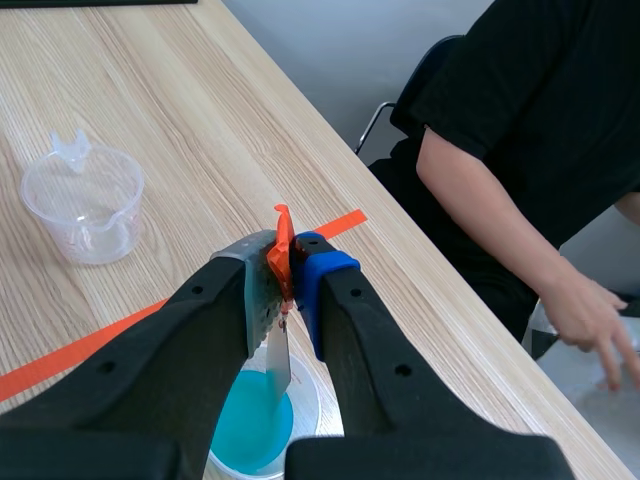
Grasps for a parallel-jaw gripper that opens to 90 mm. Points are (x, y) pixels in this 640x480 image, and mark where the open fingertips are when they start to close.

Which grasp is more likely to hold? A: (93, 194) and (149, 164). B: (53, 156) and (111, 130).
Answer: A

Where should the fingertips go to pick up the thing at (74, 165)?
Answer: [[95, 190], [144, 166]]

